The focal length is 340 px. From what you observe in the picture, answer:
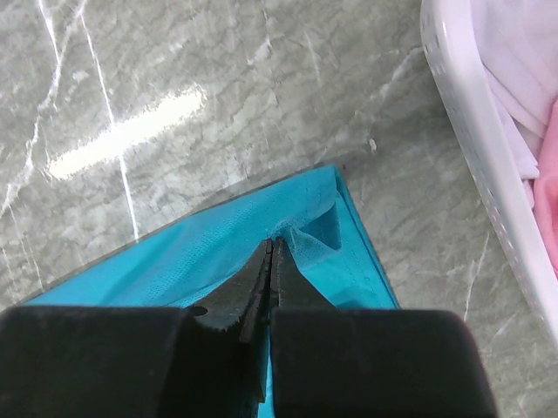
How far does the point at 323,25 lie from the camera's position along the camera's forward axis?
0.610 ft

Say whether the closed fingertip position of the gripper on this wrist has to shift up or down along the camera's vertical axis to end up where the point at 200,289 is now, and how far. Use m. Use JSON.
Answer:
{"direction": "down", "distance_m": 0.032}

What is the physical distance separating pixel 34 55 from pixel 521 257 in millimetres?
265

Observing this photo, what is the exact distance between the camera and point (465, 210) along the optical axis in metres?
0.22

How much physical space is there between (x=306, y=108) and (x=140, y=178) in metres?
0.11

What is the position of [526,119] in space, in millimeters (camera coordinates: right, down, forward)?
(113, -41, 160)

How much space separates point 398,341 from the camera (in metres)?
0.03

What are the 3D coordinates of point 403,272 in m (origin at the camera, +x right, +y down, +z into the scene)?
(0.081, 0.045, 0.235)

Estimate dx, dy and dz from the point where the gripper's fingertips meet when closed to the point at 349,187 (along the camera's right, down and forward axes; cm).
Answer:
(4.5, -3.1, 6.7)

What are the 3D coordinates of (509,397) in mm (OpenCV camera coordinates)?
(180, 153, 273)

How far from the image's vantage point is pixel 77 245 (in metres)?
0.23

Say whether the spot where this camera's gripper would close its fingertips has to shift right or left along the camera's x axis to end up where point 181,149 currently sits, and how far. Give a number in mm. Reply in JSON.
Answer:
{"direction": "left", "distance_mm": 58}

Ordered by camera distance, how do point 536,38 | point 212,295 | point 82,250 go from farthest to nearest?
point 82,250 > point 536,38 > point 212,295

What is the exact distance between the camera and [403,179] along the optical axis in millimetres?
214

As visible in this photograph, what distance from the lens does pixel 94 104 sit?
0.20m

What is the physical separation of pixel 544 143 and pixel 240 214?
0.16m

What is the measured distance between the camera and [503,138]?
114mm

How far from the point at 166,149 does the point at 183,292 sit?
8.8cm

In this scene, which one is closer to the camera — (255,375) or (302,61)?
(255,375)

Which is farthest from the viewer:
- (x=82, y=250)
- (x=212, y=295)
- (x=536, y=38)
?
(x=82, y=250)

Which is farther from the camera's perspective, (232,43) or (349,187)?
(349,187)

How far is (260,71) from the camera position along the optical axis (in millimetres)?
194

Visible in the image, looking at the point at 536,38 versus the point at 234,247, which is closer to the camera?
the point at 536,38

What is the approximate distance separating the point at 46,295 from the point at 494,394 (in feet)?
1.15

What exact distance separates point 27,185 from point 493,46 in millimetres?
267

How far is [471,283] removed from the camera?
23.8 cm

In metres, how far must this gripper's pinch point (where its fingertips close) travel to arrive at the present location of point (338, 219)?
0.08
